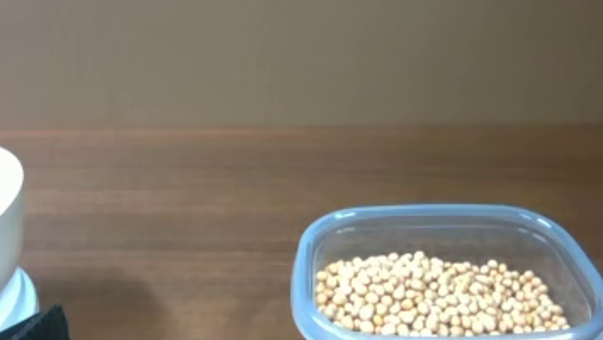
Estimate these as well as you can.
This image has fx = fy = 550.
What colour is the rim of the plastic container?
The rim of the container is blue.
Which sits in front relative to the camera, the beans at 435,298 or the surface at 354,181?
The beans at 435,298.
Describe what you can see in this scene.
An open plastic container partly filled with small round beans sits on a wooden surface at the lower right. Part of a white object with a light blue base is visible at the left edge, with a dark gripper tip just below it. A plain wall or panel fills the background.
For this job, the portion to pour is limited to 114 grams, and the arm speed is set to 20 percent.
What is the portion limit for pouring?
114 grams
